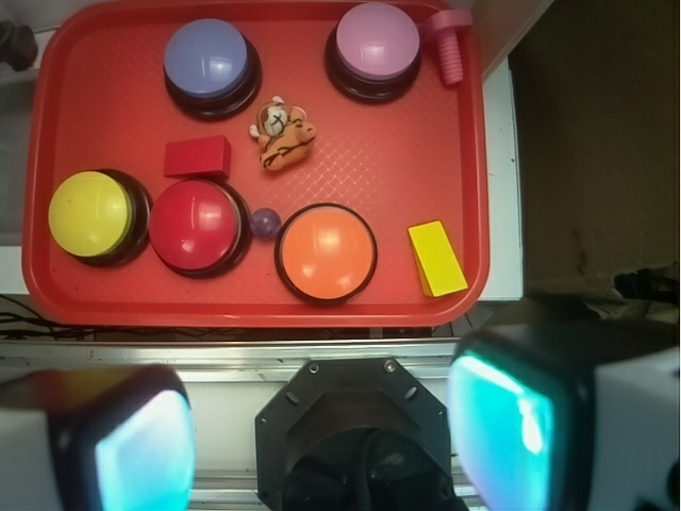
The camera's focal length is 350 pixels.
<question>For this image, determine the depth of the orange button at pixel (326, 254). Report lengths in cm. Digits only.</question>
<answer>26.9</answer>
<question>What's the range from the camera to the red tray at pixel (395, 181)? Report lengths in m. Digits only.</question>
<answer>0.306</answer>
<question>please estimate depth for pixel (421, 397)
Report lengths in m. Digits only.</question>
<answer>0.261</answer>
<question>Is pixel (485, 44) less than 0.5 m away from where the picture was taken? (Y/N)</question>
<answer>Y</answer>
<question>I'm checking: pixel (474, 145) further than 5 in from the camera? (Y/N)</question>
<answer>Y</answer>
